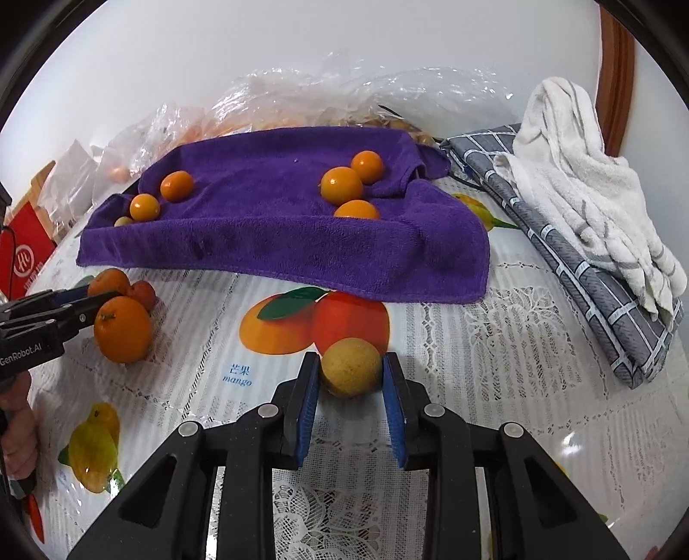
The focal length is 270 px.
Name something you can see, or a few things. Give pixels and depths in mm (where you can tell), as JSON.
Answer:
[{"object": "small round yellow fruit", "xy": [351, 366], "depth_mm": 104}, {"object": "red box", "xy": [26, 254]}, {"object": "white towel", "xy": [581, 185]}, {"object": "folded grey checked cloth", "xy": [603, 310]}, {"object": "purple towel", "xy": [280, 241], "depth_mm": 151}]

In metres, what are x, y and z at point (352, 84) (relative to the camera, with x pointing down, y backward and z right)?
(-0.285, -0.280, 0.004)

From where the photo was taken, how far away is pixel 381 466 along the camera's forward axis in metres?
0.096

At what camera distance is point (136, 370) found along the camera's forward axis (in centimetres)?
12.0

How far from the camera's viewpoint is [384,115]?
0.300m

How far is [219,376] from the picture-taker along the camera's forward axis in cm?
12.3

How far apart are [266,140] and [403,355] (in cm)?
30.4

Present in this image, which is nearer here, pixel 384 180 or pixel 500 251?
pixel 500 251

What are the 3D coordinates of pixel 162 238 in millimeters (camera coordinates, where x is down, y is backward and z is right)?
(-40, -157, -138)

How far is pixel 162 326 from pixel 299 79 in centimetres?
36.9

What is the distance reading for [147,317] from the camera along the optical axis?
0.131 meters

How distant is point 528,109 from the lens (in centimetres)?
22.2

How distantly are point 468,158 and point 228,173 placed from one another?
0.273m

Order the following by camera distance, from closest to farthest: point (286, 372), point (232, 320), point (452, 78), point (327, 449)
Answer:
point (327, 449)
point (286, 372)
point (232, 320)
point (452, 78)

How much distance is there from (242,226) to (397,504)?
0.167 meters

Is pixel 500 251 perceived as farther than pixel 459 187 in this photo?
No

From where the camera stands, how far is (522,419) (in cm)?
10.3

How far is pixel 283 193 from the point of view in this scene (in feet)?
0.749
